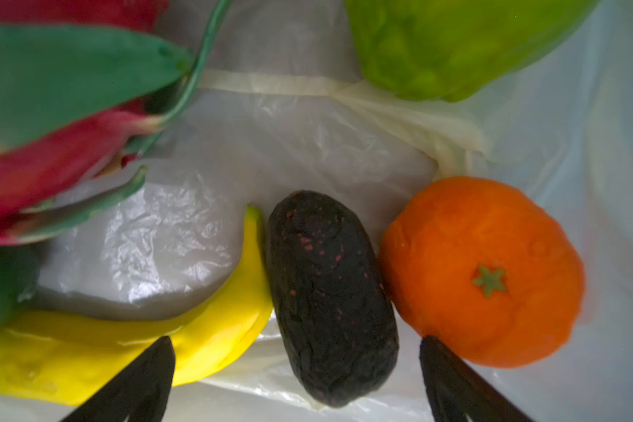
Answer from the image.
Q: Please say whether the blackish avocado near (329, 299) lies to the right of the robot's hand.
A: yep
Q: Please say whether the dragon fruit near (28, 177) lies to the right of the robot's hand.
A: nope
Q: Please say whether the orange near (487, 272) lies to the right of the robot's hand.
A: yep
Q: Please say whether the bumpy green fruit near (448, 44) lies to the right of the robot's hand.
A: yep
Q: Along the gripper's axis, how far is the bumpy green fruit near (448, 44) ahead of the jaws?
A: 2.1 centimeters forward.
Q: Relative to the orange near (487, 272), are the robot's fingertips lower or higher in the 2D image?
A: The robot's fingertips are lower in the 2D image.
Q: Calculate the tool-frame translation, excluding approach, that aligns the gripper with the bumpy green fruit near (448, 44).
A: Go 4.5 centimeters right and 9.5 centimeters up.
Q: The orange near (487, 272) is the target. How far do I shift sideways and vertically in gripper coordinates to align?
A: Go 6.8 centimeters right and 2.9 centimeters up.
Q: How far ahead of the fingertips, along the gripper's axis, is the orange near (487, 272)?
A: Something like 0.6 centimeters.
